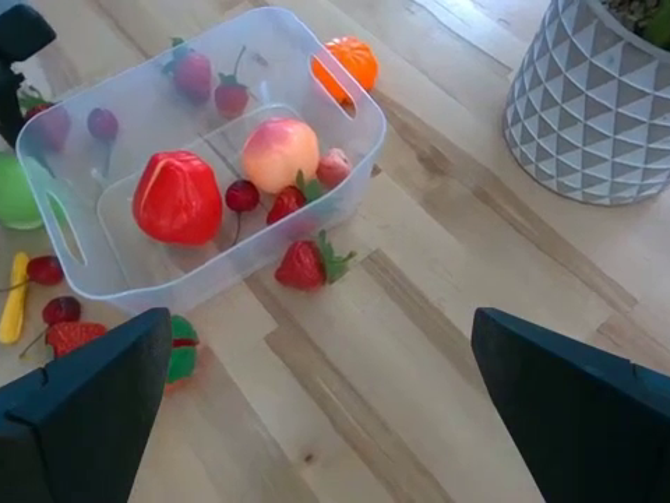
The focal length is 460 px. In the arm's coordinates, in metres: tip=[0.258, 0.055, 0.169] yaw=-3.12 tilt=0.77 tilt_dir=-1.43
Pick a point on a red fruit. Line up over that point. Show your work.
Red fruit: at (69, 334)
Going straight down, the gripper lands at: (345, 399)
Offset right in the picture ≈ -0.167 m
Offset up in the picture ≈ 0.037 m
Picture right, in the arm's axes = (cos(yaw), sin(yaw)) = (cos(-3.12), sin(-3.12)) = (-1.000, -0.022)
Picture up, in the arm's axes = (-sin(yaw), cos(yaw)) = (0.022, -1.000)
Move = offset right × picture right + offset up × picture up = -0.167 × (-1.000, -0.022) + 0.037 × (0.022, -1.000) = (0.168, -0.033) m
Goal = tip + move = (0.258, 0.055) + (0.168, -0.033) = (0.426, 0.022) m
Length of the move = √(0.168² + (-0.033)²) = 0.171 m
Already lined up (within 0.02 m)? 0.171 ≥ 0.02, so no
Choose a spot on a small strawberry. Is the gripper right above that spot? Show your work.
Small strawberry: at (187, 67)
Going straight down, the gripper lands at: (345, 399)
Offset right in the picture ≈ -0.099 m
Offset up in the picture ≈ 0.217 m
Picture right, in the arm's axes = (cos(yaw), sin(yaw)) = (cos(-3.12), sin(-3.12)) = (-1.000, -0.022)
Picture up, in the arm's axes = (-sin(yaw), cos(yaw)) = (0.022, -1.000)
Move = offset right × picture right + offset up × picture up = -0.099 × (-1.000, -0.022) + 0.217 × (0.022, -1.000) = (0.104, -0.215) m
Goal = tip + move = (0.258, 0.055) + (0.104, -0.215) = (0.362, -0.160) m
Length of the move = √(0.104² + (-0.215)²) = 0.239 m
Lined up (within 0.02 m)? 0.239 ≥ 0.02, so no
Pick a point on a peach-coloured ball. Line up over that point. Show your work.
Peach-coloured ball: at (281, 152)
Going straight down, the gripper lands at: (345, 399)
Offset right in the picture ≈ -0.035 m
Offset up in the picture ≈ 0.153 m
Picture right, in the arm's axes = (cos(yaw), sin(yaw)) = (cos(-3.12), sin(-3.12)) = (-1.000, -0.022)
Picture up, in the arm's axes = (-sin(yaw), cos(yaw)) = (0.022, -1.000)
Move = offset right × picture right + offset up × picture up = -0.035 × (-1.000, -0.022) + 0.153 × (0.022, -1.000) = (0.038, -0.152) m
Goal = tip + move = (0.258, 0.055) + (0.038, -0.152) = (0.296, -0.097) m
Length of the move = √(0.038² + (-0.152)²) = 0.157 m
Already lined up (within 0.02 m)? 0.157 ≥ 0.02, so no
